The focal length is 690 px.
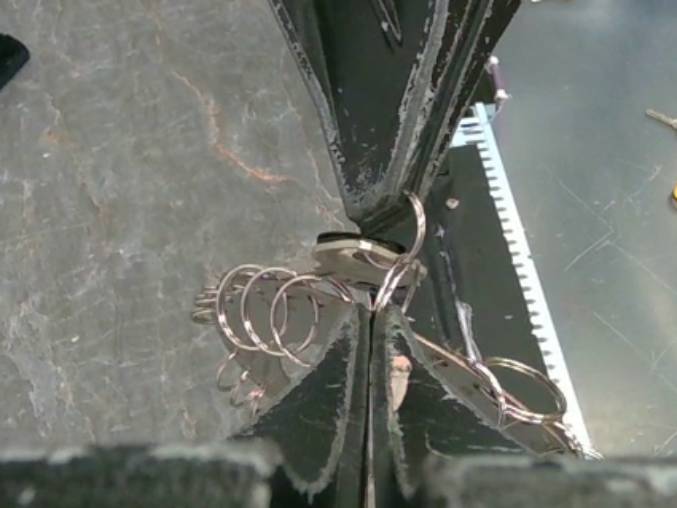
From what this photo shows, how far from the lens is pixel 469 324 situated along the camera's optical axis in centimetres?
51.4

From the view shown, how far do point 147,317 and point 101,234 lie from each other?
0.301 feet

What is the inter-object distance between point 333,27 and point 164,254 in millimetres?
433

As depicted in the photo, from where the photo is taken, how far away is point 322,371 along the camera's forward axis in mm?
105

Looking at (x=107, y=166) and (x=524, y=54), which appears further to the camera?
(x=524, y=54)

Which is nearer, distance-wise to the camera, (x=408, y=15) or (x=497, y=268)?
(x=408, y=15)

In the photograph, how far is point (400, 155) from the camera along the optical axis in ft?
0.46

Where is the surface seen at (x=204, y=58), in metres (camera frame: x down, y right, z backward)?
(-0.194, -0.132, -0.683)

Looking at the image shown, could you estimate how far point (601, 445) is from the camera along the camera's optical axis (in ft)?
1.51

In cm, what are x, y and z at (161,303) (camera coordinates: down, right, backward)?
(3.8, -13.5, -54.0)

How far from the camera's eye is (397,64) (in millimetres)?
143

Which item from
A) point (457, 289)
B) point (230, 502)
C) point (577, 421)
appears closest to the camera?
point (230, 502)

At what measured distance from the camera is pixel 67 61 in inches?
27.13

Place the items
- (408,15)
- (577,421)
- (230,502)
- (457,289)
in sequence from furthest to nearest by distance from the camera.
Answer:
(457,289)
(577,421)
(408,15)
(230,502)

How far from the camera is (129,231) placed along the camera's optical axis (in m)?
0.58

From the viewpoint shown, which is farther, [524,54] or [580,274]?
[524,54]

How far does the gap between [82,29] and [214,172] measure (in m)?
0.25

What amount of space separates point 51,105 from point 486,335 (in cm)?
45.2

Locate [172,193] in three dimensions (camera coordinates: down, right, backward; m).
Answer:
(-0.052, -0.141, -0.596)

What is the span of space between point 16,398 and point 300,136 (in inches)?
12.18

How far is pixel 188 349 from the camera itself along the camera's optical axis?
51.9 cm

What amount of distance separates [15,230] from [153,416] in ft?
0.70

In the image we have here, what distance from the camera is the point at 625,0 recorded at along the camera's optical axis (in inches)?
27.47
